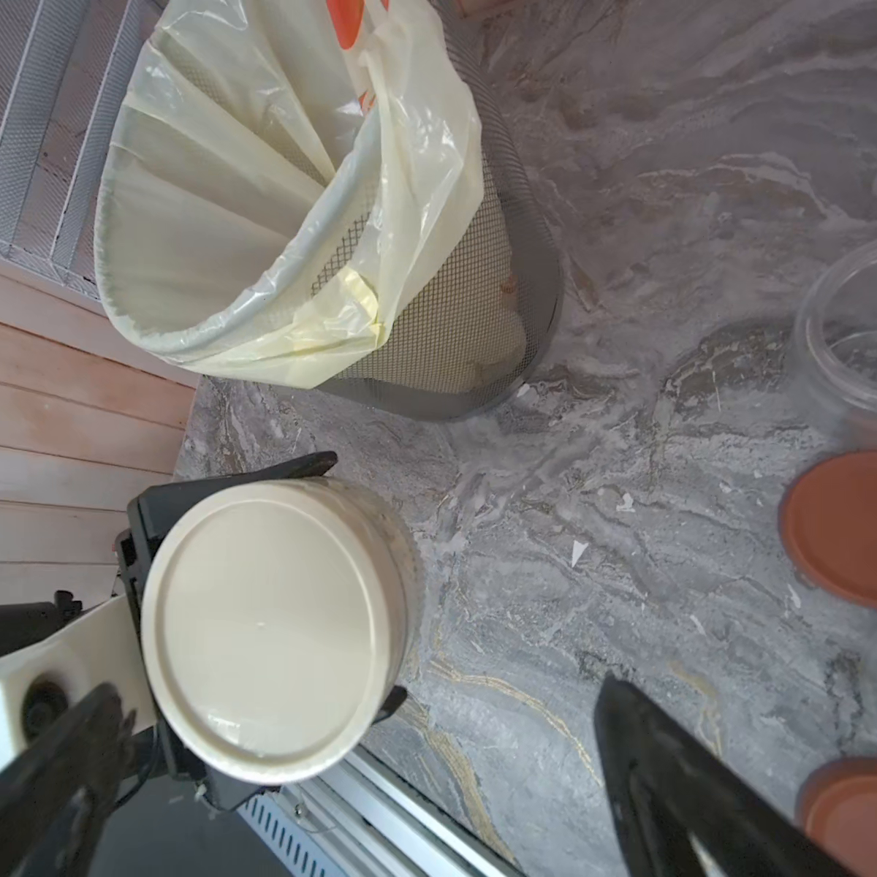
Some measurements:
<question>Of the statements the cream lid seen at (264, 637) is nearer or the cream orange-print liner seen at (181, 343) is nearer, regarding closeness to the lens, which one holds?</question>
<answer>the cream lid is nearer</answer>
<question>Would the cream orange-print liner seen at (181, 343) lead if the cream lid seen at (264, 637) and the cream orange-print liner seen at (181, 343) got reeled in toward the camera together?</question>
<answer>no</answer>
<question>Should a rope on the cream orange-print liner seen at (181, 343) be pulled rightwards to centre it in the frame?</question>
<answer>yes</answer>
